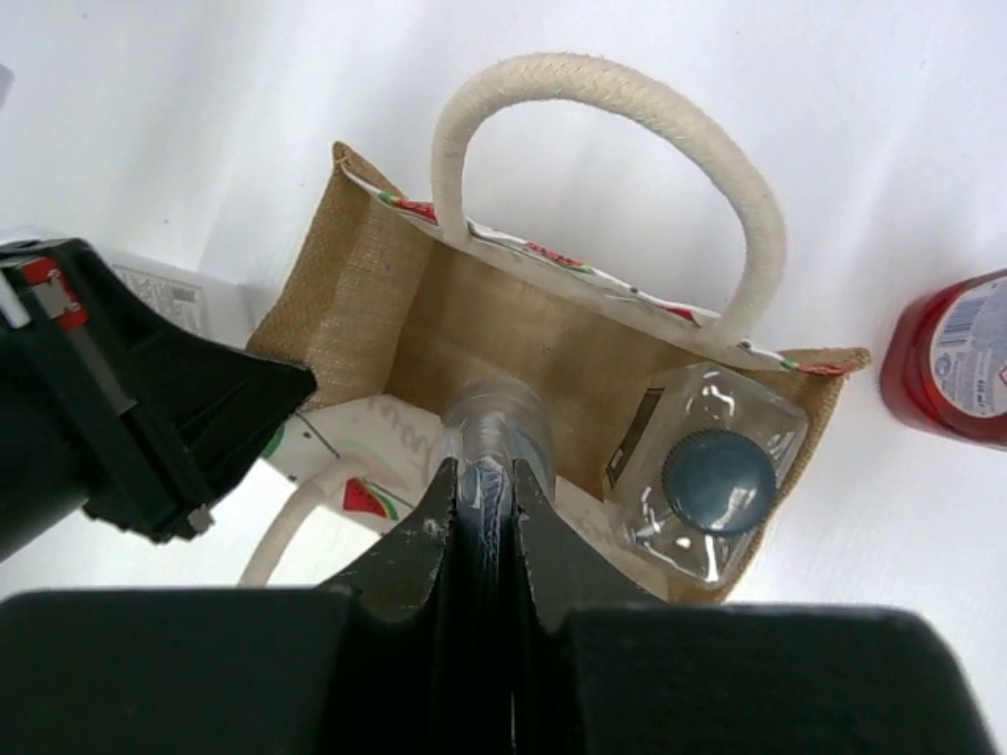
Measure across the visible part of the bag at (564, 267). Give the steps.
Actual span ≈ 20.6 cm
Edges: (324, 192), (866, 362)
Apparent span = √((866 - 324)² + (362 - 192)²) = 568 px
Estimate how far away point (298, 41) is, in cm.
39.8
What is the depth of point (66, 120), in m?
0.416
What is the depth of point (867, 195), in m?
0.360
